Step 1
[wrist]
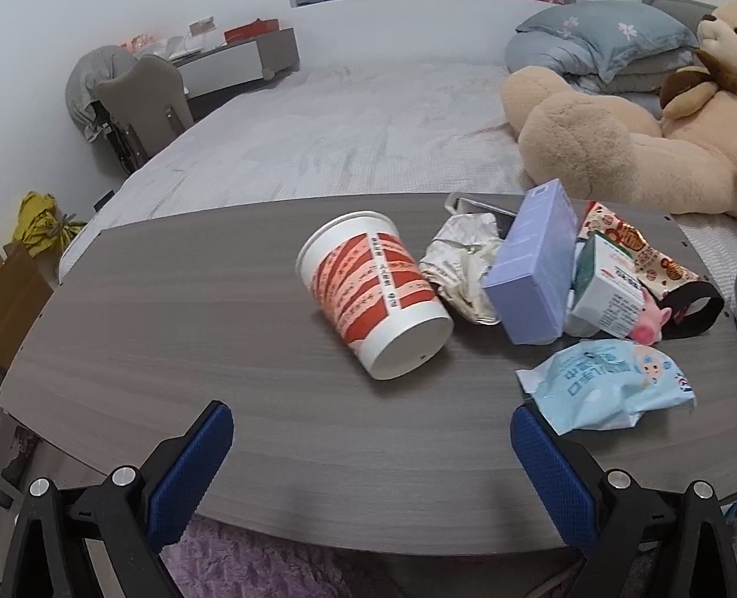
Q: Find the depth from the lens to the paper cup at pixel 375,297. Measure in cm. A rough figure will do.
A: 17cm
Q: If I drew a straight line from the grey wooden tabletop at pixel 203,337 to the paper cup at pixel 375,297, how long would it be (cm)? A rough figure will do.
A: 15cm
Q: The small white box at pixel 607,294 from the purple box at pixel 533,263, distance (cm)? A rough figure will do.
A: 5cm
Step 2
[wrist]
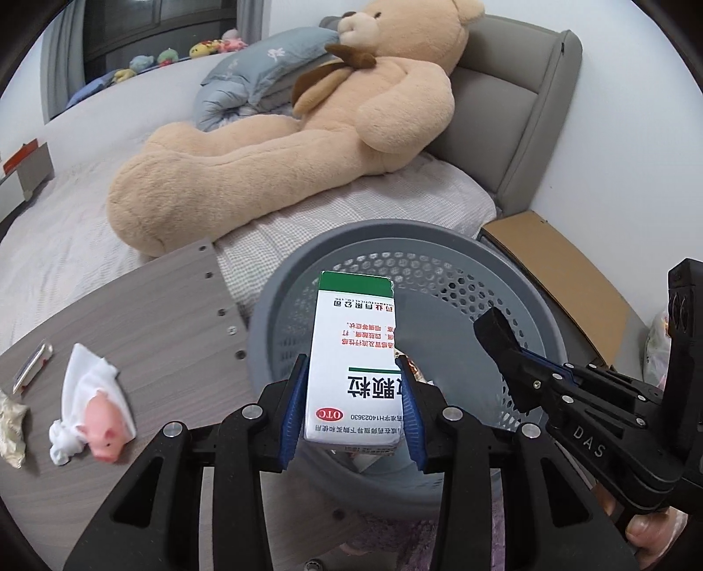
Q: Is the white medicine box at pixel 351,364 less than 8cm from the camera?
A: nope
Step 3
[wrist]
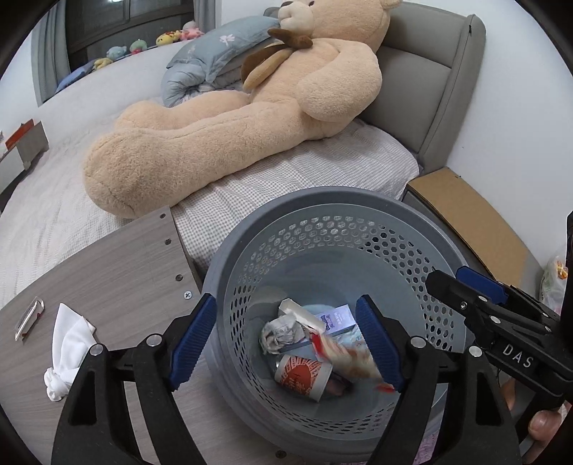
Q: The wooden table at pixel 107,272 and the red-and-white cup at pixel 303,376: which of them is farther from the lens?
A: the red-and-white cup
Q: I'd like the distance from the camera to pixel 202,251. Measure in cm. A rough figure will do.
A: 35cm
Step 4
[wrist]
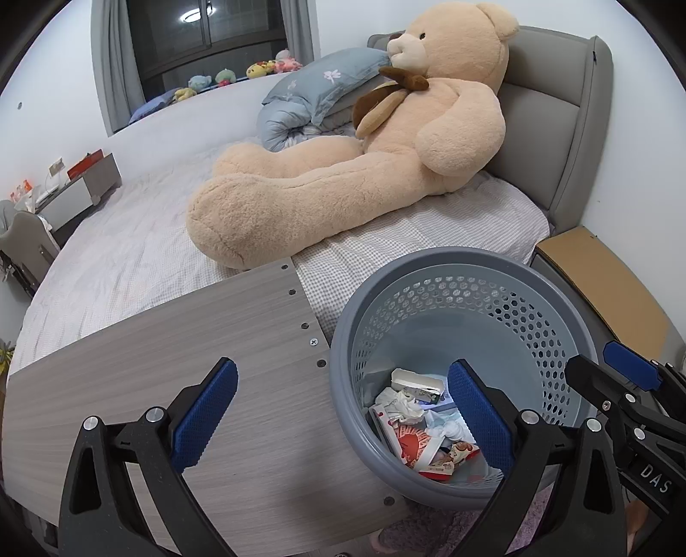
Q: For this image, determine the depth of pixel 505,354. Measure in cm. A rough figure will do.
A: 30cm
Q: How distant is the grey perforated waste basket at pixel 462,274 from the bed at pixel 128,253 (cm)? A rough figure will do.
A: 84cm
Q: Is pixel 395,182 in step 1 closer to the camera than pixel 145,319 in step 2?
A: nope
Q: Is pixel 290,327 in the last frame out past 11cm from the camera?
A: yep
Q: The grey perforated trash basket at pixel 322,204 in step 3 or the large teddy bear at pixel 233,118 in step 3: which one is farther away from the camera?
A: the large teddy bear
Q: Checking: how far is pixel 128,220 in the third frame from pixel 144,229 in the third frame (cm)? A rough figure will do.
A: 21cm
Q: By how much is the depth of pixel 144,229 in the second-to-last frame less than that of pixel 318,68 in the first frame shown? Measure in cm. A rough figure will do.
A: 123cm
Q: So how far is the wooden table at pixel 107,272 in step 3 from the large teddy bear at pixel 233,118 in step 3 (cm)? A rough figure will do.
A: 38cm
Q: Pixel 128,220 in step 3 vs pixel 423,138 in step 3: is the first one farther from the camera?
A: nope
